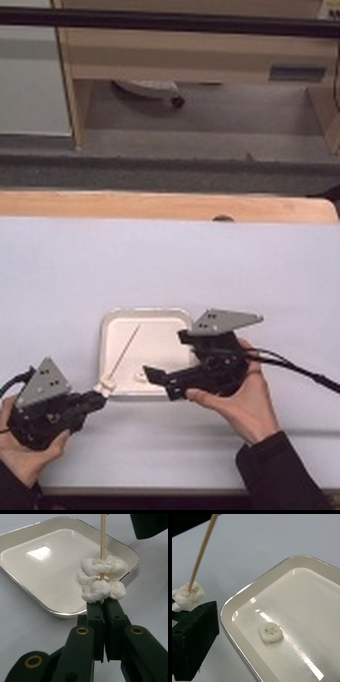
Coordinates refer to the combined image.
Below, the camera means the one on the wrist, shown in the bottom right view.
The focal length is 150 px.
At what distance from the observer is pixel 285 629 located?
17.0cm

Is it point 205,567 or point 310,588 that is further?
point 205,567

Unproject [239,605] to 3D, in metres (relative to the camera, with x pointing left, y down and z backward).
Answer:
(0.022, 0.011, -0.207)

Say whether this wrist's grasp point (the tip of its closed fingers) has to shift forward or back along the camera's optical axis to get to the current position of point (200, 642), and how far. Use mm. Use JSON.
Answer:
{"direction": "back", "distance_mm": 39}

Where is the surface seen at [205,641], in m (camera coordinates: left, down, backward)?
(0.025, 0.022, -0.078)

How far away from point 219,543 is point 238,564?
9.9 cm

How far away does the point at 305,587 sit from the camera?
0.659 ft

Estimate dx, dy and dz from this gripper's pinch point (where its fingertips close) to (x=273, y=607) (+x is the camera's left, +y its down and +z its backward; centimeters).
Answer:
(-0.6, 0.6, -8.1)

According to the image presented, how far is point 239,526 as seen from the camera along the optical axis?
374 millimetres

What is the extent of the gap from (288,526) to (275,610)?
21.5 cm

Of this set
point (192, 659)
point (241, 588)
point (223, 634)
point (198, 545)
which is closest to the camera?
point (192, 659)

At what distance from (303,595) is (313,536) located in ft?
0.471

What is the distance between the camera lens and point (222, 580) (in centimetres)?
25.6

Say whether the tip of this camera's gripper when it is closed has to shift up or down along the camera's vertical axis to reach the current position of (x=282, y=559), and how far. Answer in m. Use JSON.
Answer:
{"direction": "up", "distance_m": 0.072}

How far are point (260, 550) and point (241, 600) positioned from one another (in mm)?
127

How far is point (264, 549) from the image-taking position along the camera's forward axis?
286mm

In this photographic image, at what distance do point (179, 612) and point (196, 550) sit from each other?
252 mm

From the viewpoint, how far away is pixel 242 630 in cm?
18.4

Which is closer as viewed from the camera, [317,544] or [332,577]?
[332,577]

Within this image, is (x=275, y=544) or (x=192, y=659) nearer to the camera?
(x=192, y=659)

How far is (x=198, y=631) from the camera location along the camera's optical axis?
0.072 metres

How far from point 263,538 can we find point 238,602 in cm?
17.0

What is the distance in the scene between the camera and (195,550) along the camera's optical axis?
34.6 centimetres

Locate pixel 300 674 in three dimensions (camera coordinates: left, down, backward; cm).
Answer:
(-4.1, 7.0, -13.7)

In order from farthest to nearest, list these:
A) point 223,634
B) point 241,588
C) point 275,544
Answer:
point 275,544 → point 241,588 → point 223,634

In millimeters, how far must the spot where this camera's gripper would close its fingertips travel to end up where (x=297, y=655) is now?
67

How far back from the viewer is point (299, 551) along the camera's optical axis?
0.841ft
